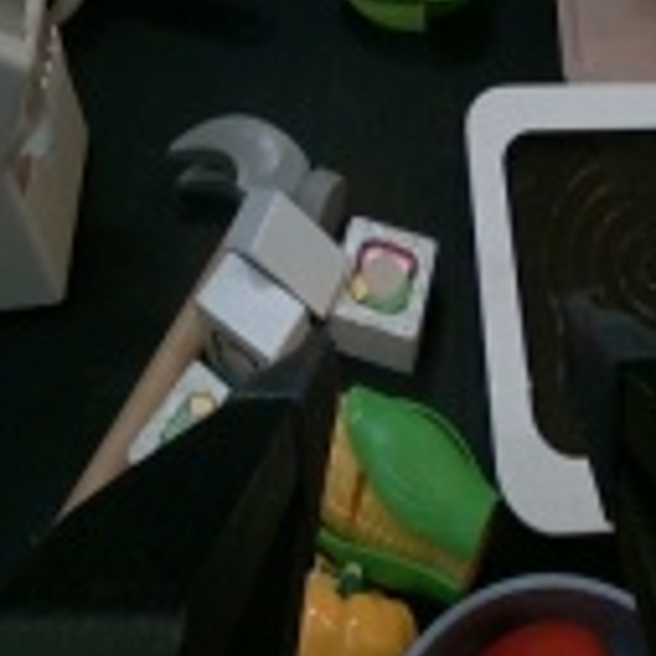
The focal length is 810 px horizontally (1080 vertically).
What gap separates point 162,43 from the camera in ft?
1.413

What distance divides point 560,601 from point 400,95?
22.4 cm

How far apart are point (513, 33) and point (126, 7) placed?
209 millimetres

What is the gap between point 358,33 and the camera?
42.6 cm

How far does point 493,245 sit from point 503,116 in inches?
2.01

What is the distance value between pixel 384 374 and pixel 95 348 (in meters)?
0.123

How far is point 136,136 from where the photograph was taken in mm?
406

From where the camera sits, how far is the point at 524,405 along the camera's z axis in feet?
0.989

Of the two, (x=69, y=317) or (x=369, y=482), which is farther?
(x=69, y=317)

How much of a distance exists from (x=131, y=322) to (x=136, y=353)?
0.012 meters

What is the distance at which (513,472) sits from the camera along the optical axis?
0.291m

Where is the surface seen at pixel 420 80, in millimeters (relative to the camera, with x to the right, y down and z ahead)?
(48, -95, 408)

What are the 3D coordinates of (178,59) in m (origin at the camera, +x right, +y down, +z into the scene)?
(-0.077, -0.105, 0.425)

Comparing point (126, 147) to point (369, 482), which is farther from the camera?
point (126, 147)

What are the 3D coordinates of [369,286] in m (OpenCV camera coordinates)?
(0.017, -0.013, 0.325)

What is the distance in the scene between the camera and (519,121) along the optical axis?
1.148 feet

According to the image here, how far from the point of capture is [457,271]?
0.356 meters

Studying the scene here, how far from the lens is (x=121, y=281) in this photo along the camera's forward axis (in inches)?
14.59

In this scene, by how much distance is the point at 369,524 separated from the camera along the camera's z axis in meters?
0.278

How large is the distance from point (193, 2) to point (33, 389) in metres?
0.182
